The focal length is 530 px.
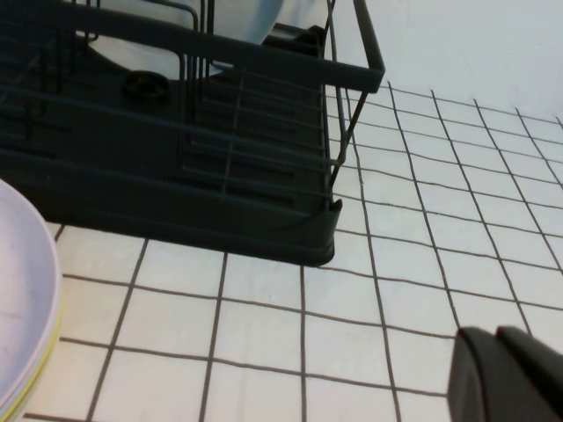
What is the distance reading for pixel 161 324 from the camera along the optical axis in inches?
10.31

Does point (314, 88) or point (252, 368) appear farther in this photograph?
point (314, 88)

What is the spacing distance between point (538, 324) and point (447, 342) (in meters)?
0.065

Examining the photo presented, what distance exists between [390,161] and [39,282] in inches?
10.44

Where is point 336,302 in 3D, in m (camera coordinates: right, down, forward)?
(0.034, 0.047, 0.293)

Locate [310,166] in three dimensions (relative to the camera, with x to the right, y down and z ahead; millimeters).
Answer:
(24, -34, 358)

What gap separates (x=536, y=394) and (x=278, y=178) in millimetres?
266

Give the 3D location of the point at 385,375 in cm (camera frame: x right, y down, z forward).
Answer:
(5.5, 7.9, 26.6)

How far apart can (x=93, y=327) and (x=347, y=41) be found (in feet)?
1.134

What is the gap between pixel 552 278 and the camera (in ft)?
1.135

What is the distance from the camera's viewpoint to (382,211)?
1.182ft

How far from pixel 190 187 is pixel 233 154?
0.186 ft

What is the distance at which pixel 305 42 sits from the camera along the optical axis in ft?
1.529

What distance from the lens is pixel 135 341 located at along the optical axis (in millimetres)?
253

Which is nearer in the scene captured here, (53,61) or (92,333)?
(92,333)

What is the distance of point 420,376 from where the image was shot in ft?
0.885

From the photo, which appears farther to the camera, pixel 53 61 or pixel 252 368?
pixel 53 61

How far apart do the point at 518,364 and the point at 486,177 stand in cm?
35.2

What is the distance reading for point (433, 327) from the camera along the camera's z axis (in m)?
0.295

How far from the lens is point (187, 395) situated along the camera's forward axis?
0.783 feet

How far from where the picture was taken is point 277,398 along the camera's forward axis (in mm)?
246
